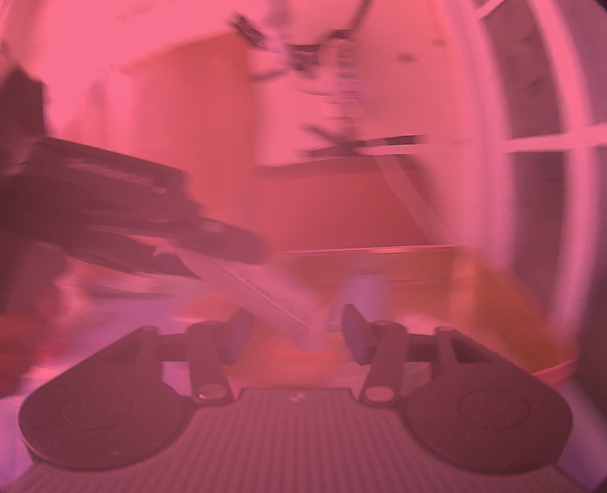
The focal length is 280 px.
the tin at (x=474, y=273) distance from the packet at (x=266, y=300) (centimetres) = 36
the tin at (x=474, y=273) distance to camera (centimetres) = 36
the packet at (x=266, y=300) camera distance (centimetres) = 14
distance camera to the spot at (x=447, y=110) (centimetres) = 45
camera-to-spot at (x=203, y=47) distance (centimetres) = 45
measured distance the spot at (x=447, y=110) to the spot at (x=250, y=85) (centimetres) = 38
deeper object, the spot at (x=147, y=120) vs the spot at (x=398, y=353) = spot at (x=147, y=120)
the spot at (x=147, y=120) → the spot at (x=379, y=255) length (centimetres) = 53
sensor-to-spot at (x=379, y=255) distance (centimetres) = 42
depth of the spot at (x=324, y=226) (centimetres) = 48
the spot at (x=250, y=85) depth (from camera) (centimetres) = 46
